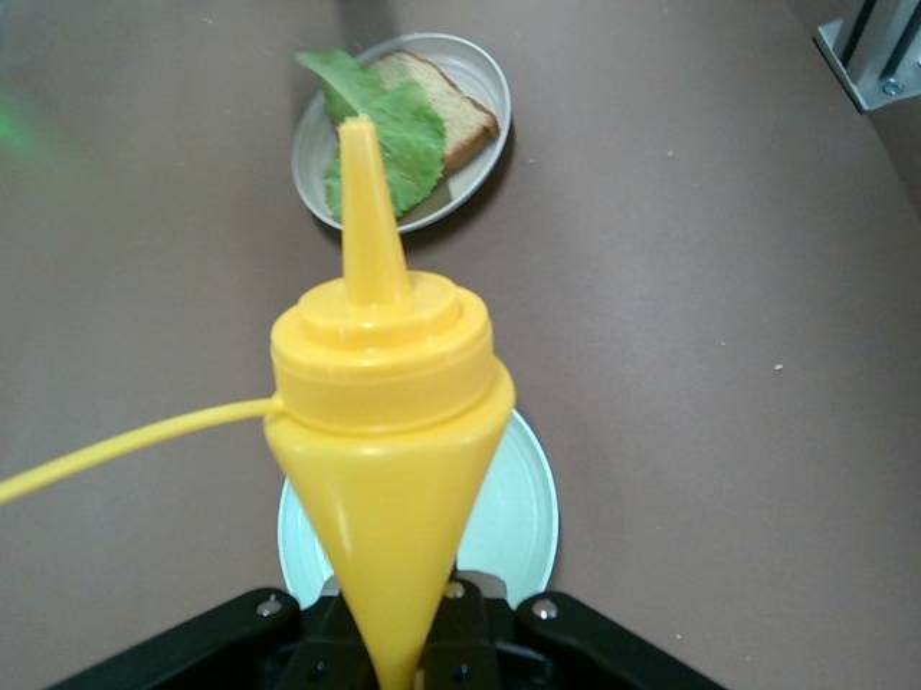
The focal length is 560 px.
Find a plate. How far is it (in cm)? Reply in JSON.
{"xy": [462, 61], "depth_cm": 47.8}
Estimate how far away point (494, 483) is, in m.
0.374
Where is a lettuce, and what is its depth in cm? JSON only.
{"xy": [410, 128], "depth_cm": 44.3}
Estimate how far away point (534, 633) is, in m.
0.103
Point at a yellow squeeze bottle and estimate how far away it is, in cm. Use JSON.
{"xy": [395, 394], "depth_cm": 9.4}
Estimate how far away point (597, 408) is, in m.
0.376
